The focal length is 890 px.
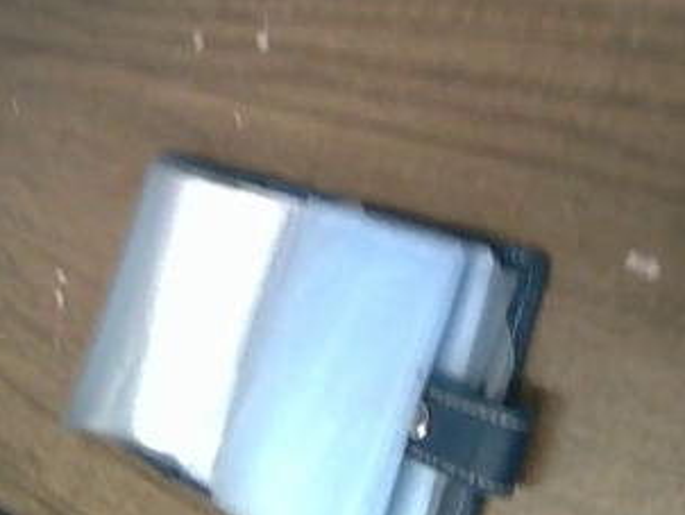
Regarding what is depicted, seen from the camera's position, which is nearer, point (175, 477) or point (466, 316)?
point (466, 316)

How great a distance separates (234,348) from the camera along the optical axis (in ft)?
0.949

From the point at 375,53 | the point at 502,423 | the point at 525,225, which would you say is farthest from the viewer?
the point at 375,53

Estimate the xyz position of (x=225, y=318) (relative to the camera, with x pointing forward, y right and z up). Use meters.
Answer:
(0.291, -0.038, -0.019)

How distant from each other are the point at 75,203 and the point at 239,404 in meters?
0.129

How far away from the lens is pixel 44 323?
1.171 ft

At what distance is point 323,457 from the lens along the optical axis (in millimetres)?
256

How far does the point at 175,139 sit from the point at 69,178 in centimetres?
6.0

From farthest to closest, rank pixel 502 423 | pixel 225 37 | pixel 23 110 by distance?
pixel 23 110, pixel 225 37, pixel 502 423

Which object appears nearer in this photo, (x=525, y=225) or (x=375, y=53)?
(x=525, y=225)

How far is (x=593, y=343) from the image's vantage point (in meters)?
0.237

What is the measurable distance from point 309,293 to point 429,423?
0.055m

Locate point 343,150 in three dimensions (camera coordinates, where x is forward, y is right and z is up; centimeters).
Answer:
(29.0, 0.0, 3.5)

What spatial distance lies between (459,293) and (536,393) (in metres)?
0.033

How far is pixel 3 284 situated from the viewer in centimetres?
37.6

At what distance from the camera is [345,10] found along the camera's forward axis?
300mm

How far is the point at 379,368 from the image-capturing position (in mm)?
251

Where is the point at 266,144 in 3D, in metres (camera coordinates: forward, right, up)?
(0.309, -0.027, 0.040)

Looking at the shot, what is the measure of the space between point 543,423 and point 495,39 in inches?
4.44

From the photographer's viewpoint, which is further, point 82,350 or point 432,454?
point 82,350

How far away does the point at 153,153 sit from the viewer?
34.0cm

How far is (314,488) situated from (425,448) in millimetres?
36

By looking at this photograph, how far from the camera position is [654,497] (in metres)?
0.224
